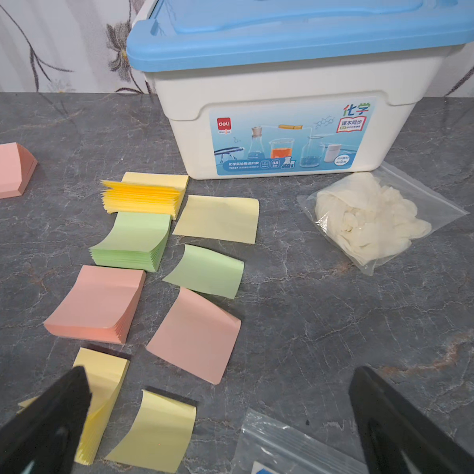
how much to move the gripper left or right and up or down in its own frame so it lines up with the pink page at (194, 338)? 2.6cm left, 12.5cm down
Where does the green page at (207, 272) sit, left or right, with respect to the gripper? left
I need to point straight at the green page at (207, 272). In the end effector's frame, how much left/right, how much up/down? 1.4cm left, 9.2cm down
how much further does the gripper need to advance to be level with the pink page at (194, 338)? 13.4cm
